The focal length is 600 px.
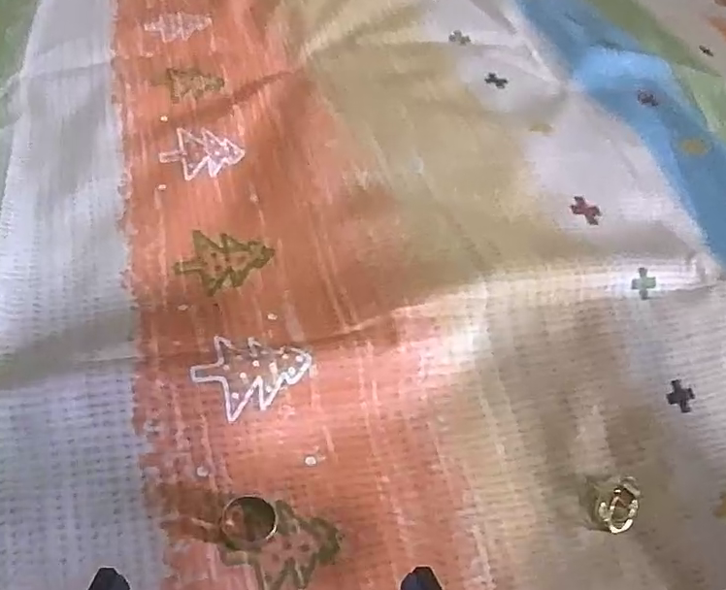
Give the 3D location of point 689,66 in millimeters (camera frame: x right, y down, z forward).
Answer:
(308, -230, 473)

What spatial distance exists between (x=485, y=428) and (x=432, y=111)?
0.622 feet

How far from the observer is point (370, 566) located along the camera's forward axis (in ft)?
0.61

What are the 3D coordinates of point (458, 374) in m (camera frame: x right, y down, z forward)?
(0.038, 0.030, 0.236)

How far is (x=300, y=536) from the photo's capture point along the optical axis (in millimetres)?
187

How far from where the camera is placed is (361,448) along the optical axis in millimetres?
211

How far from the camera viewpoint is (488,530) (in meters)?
0.20

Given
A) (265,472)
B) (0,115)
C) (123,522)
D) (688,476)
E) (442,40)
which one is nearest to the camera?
(123,522)

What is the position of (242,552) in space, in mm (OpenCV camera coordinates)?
(-39, 84, 179)

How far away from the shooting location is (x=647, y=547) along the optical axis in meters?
0.20

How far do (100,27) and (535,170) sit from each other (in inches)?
11.32

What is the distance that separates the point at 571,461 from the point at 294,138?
7.96 inches

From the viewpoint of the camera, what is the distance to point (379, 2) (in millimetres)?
402

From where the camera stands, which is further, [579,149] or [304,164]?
[579,149]

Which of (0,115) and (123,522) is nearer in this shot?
(123,522)

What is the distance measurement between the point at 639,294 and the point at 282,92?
0.703 ft

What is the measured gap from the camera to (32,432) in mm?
183

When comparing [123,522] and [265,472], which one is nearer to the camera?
[123,522]

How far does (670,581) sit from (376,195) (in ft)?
0.70

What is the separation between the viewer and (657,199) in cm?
32.3

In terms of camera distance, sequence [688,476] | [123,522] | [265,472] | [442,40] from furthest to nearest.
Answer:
[442,40] → [688,476] → [265,472] → [123,522]

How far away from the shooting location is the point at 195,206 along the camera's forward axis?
0.876ft

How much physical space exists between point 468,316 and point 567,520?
3.52 inches
